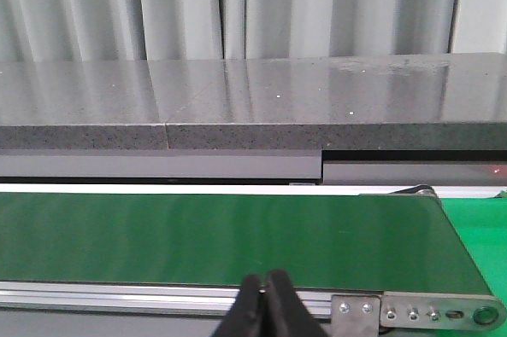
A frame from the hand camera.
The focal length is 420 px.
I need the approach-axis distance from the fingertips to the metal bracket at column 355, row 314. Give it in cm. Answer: 14 cm forward.
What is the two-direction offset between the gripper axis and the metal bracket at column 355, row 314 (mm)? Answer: Shift 63 mm to the right and 112 mm down.
